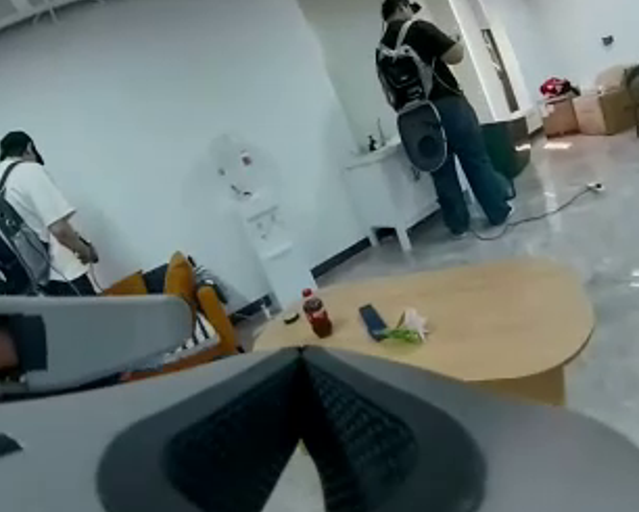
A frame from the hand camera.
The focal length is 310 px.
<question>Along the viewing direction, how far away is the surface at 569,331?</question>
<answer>0.60 metres.</answer>
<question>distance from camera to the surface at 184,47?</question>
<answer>1.96 metres.</answer>
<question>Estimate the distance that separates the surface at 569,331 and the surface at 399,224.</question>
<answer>1.89 metres.</answer>
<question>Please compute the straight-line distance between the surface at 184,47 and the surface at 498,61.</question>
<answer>4.54 metres.</answer>
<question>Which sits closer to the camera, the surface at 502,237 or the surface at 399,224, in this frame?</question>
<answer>The surface at 502,237.</answer>
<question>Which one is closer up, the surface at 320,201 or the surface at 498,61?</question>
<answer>The surface at 320,201.</answer>
